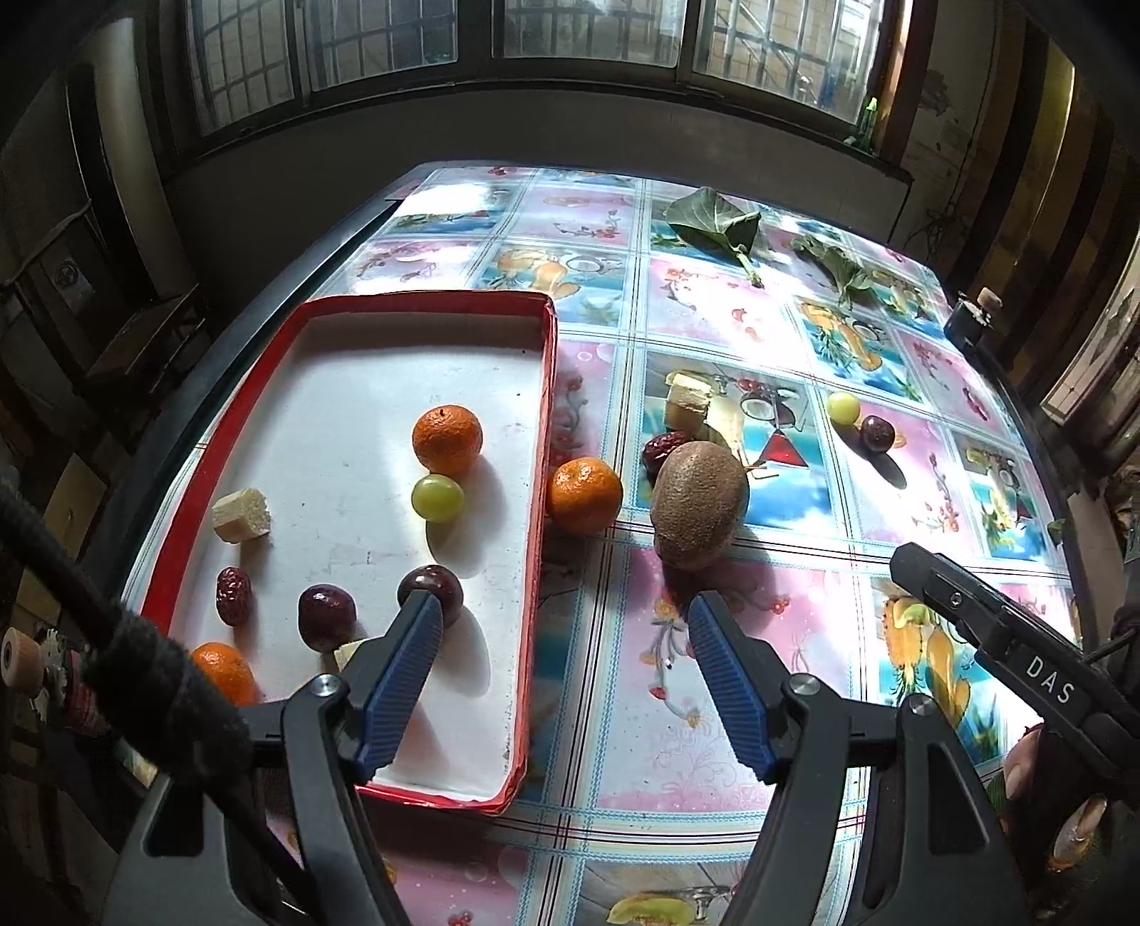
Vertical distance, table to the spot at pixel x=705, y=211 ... 1.6 cm
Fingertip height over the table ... 6.1 cm
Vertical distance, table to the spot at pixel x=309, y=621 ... 2.5 cm
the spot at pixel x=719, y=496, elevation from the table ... 3.6 cm
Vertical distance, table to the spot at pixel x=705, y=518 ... 3.3 cm
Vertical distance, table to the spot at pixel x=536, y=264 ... 0.0 cm
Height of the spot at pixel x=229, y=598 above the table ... 2.0 cm
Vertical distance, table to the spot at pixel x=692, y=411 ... 2.2 cm
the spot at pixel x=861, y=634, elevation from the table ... 0.0 cm
